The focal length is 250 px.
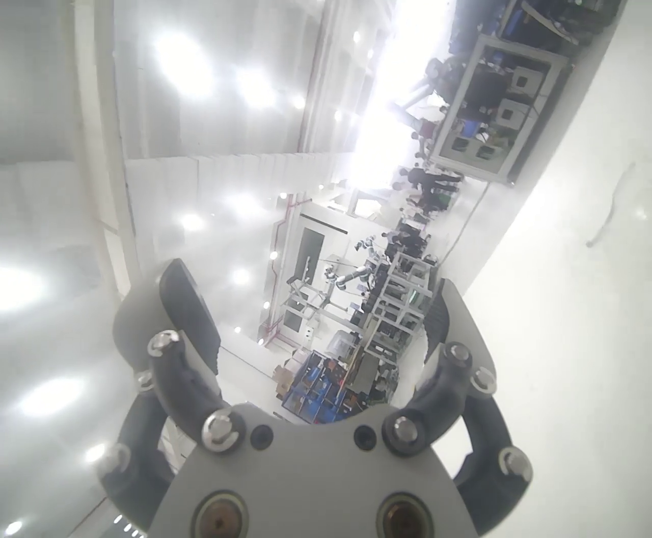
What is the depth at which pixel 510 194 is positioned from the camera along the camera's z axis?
249.4cm

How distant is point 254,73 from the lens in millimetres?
3908

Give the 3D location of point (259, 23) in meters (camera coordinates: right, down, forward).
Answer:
(-0.903, -3.820, 3.566)

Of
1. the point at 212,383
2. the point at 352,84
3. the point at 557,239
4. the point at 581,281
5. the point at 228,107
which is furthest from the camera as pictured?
the point at 352,84

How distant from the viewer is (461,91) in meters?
2.394

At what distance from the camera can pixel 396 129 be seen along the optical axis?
5188 mm

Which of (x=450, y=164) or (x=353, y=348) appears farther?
(x=353, y=348)

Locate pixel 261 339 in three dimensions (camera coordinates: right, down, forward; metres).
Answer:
(-1.612, 2.062, 7.058)

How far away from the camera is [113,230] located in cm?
333.8

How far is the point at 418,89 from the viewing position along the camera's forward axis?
3062 millimetres

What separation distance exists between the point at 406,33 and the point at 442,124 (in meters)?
4.021

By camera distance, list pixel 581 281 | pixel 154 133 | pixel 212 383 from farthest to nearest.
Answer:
pixel 154 133
pixel 581 281
pixel 212 383

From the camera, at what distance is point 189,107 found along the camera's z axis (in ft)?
11.296

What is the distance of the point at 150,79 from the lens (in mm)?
2953

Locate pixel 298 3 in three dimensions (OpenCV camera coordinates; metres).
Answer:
(-0.315, -4.506, 3.833)

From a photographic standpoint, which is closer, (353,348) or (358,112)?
(353,348)

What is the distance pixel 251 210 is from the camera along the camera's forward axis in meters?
5.092

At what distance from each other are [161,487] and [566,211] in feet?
1.553

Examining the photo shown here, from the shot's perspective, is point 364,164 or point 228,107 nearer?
point 228,107

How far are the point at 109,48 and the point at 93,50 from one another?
17.7 cm

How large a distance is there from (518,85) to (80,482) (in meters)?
8.859

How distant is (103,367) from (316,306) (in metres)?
4.141

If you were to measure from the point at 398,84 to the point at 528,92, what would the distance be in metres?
3.807
